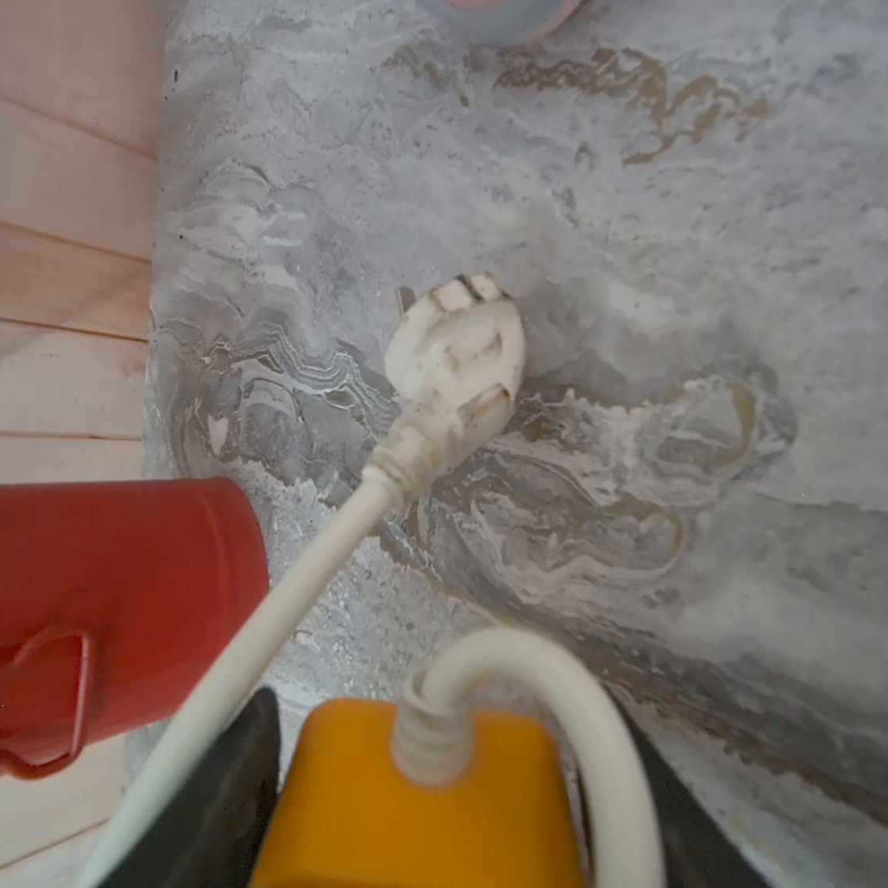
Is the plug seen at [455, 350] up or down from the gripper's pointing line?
up
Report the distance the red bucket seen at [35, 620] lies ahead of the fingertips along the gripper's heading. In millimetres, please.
~52 mm
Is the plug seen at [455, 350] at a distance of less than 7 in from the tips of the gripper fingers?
yes
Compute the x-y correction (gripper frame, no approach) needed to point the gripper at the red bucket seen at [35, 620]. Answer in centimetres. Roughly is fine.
12 cm left / 3 cm down
